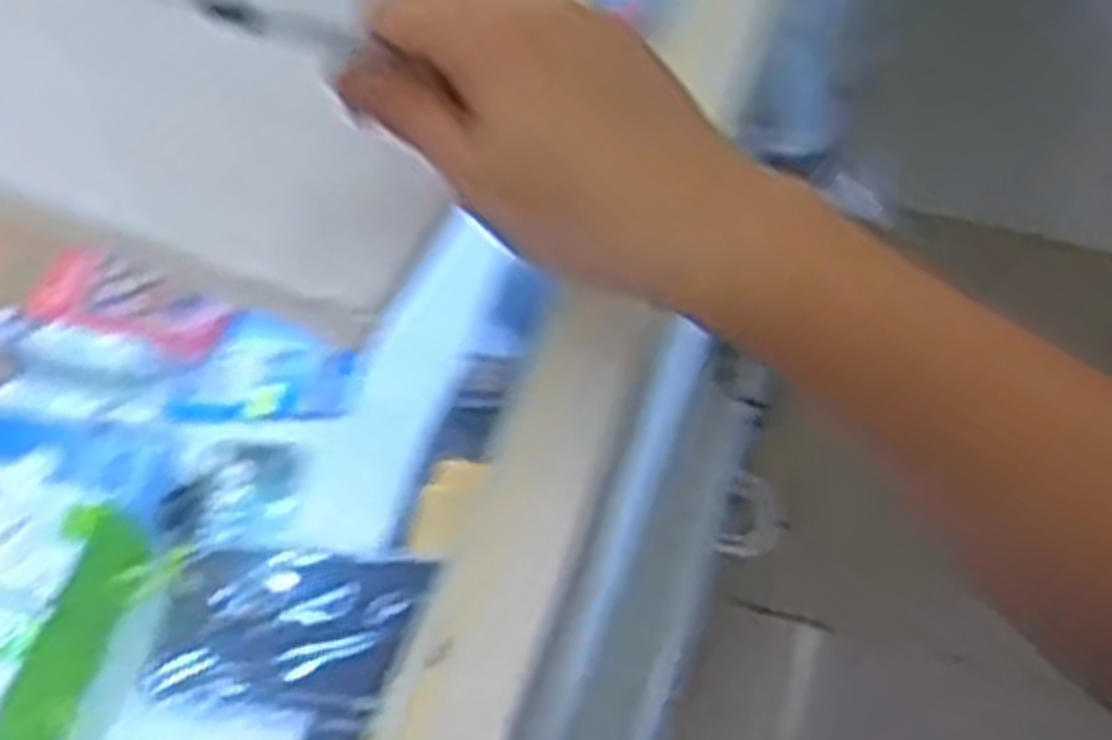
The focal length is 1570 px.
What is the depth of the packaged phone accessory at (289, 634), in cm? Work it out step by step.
Endpoints: (162, 612), (405, 642)
Physical size: about 11.6 cm
Apparent size = sqrt((405 - 162)^2 + (642 - 612)^2) = 245 px
Depth = focal length * physical size / apparent size = 1570 * 11.6 / 245 = 74.3 cm
